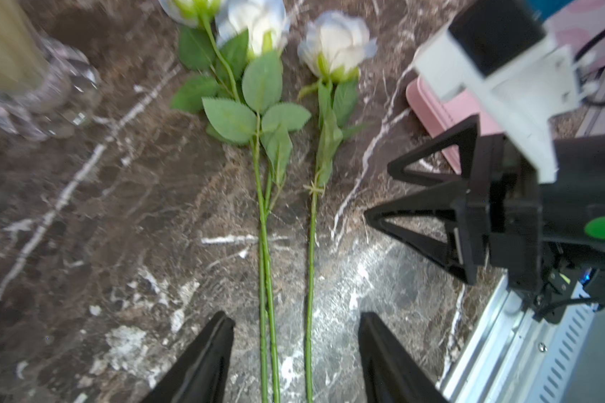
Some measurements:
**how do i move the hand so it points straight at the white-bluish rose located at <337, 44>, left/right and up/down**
4.3 centimeters right and 10.1 centimeters up

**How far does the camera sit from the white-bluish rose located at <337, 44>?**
~24.3 centimeters

